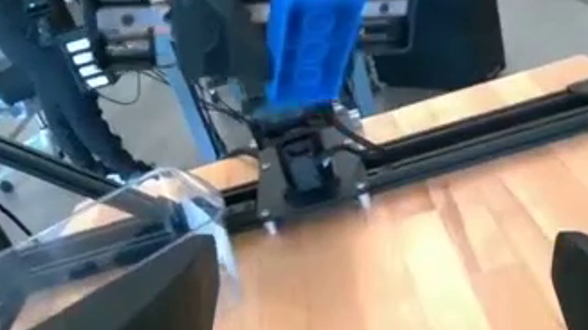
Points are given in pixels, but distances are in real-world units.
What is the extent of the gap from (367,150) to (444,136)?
9.3cm

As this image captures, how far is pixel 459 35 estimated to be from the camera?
2.482m

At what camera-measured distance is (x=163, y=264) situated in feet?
0.295

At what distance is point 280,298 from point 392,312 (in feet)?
0.372

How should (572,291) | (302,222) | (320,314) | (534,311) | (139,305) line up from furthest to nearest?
(302,222) > (320,314) > (534,311) > (572,291) > (139,305)

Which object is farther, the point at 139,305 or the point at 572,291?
the point at 572,291

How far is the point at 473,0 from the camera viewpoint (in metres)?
2.438

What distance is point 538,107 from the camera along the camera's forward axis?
0.664 metres

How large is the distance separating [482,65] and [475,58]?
0.073 meters

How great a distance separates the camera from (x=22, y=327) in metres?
0.641

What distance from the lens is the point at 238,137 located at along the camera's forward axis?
2.397 meters

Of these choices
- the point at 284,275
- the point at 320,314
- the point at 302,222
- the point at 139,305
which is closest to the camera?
the point at 139,305

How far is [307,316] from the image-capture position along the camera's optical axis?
1.699 feet

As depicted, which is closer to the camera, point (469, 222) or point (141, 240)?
point (469, 222)

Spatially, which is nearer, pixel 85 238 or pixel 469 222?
pixel 469 222

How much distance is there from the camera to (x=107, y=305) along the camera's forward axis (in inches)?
3.01

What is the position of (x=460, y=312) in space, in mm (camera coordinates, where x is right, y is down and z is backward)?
(136, 120, -465)

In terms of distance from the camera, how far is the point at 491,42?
101.76 inches

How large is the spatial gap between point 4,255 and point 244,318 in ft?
0.944

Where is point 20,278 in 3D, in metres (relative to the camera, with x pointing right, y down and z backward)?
(-0.299, 0.125, -0.667)

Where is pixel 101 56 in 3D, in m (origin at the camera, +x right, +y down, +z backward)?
(-0.105, -0.060, -0.330)

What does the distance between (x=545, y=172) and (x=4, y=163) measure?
558 millimetres

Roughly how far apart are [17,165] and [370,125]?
0.421 metres
